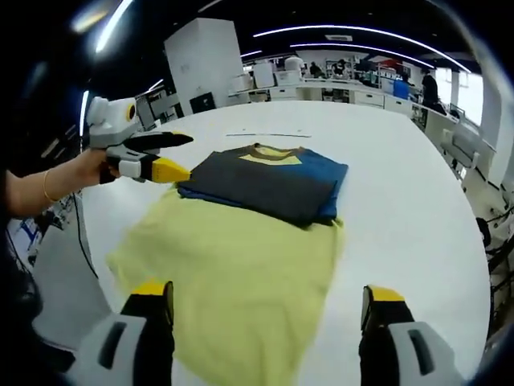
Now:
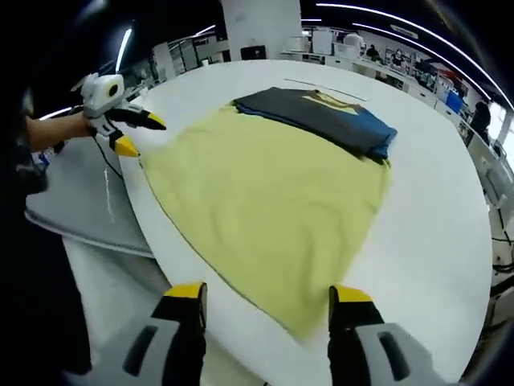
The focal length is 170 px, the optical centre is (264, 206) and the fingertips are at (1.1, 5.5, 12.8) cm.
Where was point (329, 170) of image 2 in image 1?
[271, 259]
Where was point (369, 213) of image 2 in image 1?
[318, 297]
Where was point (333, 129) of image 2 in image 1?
[274, 198]
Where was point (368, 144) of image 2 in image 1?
[312, 206]
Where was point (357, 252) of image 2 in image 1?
[311, 343]
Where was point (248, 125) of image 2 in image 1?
[189, 215]
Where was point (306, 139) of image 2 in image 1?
[247, 220]
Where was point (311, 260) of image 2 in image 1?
[264, 364]
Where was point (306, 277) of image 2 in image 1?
[262, 378]
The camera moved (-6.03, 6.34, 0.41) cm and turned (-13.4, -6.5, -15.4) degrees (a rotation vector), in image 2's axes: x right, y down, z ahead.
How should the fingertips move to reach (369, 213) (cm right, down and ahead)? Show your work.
Match in image 1: (318, 297)
Lens distortion: too large to triangulate
Depth by eye ≈ 15.7 cm
Right of the camera ≈ 11.1 cm
Down from the camera ≈ 0.8 cm
Offset = (right, down, depth) − fingertips = (11.1, 0.8, 15.7) − (1.1, 5.5, 12.8) = (10.0, -4.7, 2.9) cm
Between the fingers? no
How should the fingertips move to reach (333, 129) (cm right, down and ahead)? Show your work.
Match in image 1: (274, 198)
Lens distortion: too large to triangulate
Depth by eye ≈ 24.0 cm
Right of the camera ≈ 11.2 cm
Down from the camera ≈ -12.4 cm
Offset = (right, down, depth) − fingertips = (11.2, -12.4, 24.0) − (1.1, 5.5, 12.8) = (10.1, -17.9, 11.2) cm
Between the fingers? no
